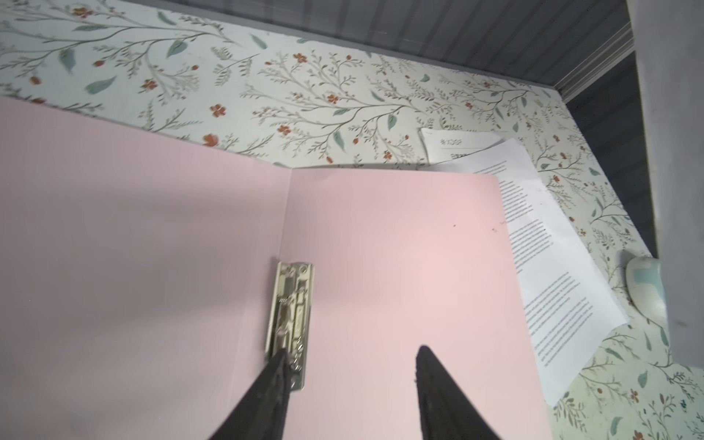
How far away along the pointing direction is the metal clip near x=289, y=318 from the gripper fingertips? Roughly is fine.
4 inches
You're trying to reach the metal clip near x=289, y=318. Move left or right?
left
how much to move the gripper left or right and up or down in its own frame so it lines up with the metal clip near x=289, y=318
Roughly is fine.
2 inches left and 3 inches down
